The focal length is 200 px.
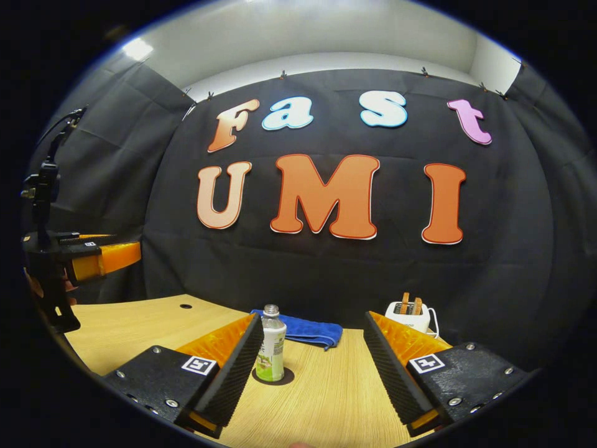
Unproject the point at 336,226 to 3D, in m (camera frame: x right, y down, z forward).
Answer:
(0.115, 0.007, 0.602)

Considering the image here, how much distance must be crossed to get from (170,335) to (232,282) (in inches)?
13.59

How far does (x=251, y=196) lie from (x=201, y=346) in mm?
678

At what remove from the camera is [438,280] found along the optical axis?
48.1 cm

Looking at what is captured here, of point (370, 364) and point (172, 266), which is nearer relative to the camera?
point (370, 364)

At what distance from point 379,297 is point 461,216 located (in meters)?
0.398

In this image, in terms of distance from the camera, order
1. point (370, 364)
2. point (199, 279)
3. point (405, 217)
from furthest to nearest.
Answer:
point (199, 279) → point (405, 217) → point (370, 364)

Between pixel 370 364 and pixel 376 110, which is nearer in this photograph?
pixel 370 364

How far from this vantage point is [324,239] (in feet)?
2.012

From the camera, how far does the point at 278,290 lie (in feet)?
2.106

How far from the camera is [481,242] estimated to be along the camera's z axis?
0.443 meters

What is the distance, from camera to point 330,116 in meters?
0.672

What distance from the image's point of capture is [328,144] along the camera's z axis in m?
0.653

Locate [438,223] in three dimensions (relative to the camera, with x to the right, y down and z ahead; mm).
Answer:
(421, -4, 497)

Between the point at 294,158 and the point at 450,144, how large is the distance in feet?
1.924

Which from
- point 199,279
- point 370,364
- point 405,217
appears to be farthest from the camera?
point 199,279

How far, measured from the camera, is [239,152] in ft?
2.545

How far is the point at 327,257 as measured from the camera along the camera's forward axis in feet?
1.980

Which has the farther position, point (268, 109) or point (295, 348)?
point (268, 109)

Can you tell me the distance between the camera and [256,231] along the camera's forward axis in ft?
2.284

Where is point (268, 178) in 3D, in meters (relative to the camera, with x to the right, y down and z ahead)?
(-0.112, -0.187, 0.709)

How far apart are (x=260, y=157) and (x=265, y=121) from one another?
21.8 centimetres

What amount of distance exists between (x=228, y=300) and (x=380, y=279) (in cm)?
57.3
